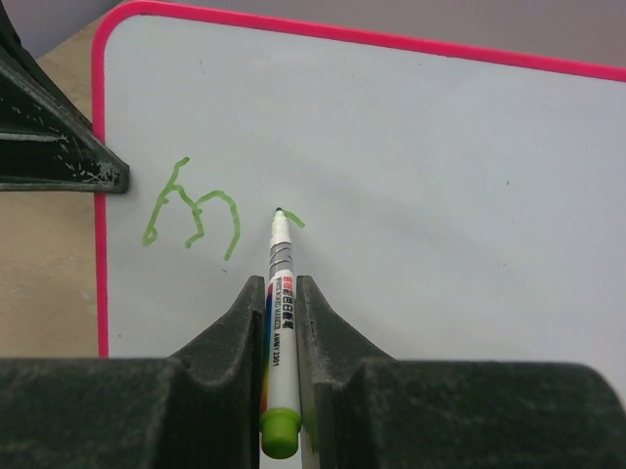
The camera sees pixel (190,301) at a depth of 233 mm.
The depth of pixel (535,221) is 232 mm.
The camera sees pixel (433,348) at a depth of 254 mm.
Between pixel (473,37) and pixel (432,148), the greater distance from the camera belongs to pixel (473,37).
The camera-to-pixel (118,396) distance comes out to 32 mm.
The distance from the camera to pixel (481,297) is 245 mm.
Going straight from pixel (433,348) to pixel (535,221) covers 90 mm.
